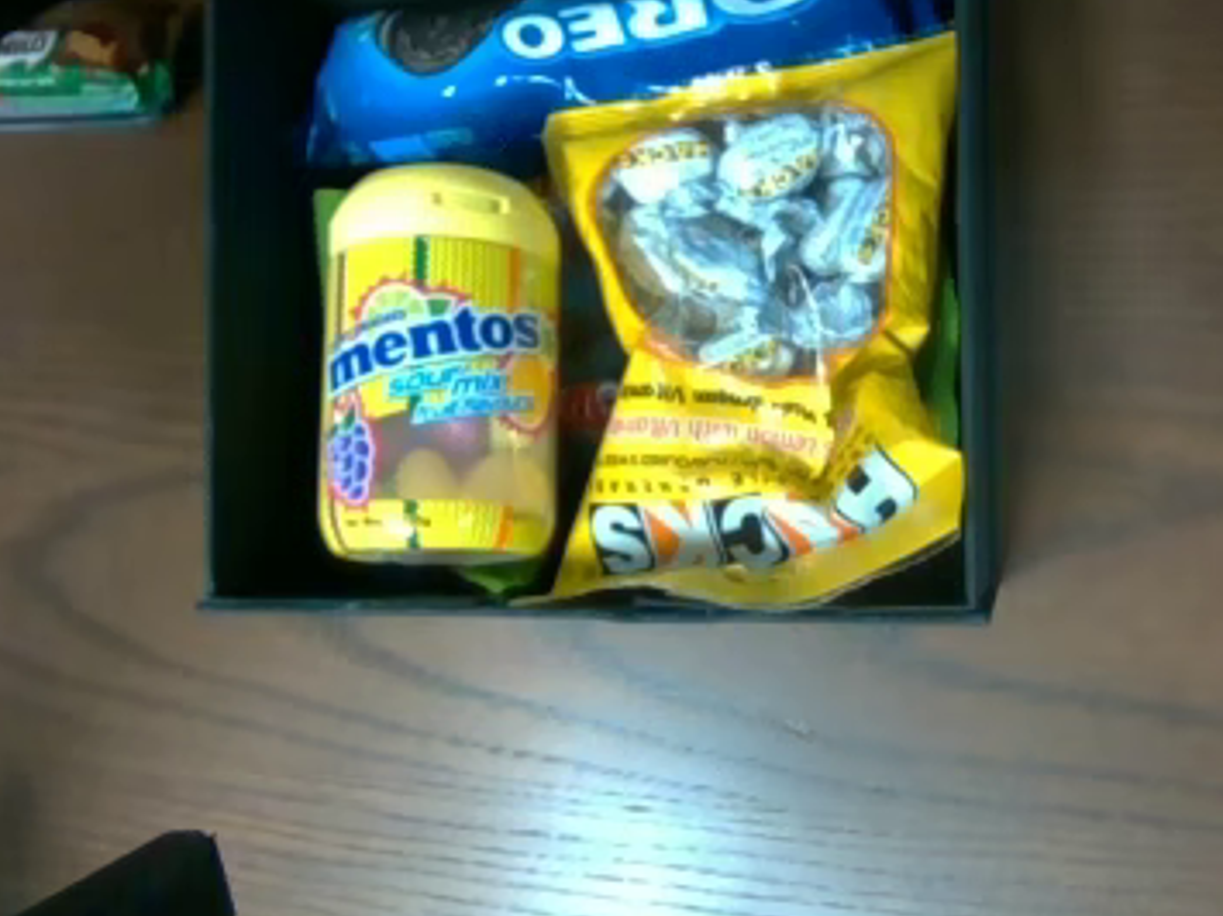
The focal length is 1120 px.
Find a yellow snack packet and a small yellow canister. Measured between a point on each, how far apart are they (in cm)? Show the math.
Yellow snack packet: at (745, 184), depth ≈ 27.2 cm
Small yellow canister: at (439, 380), depth ≈ 25.4 cm
Gap across the image ≈ 8.6 cm
Depth gap = 27.2 − 25.4 = 1.8 cm
Distance = √(gap across the image² + depth gap²) = √(8.6² + 1.8²) = 8.8 cm
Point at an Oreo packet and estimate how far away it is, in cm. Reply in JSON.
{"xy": [446, 77], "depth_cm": 30.8}
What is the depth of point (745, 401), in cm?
27.1
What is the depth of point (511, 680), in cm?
35.0
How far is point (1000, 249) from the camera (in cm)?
31.3
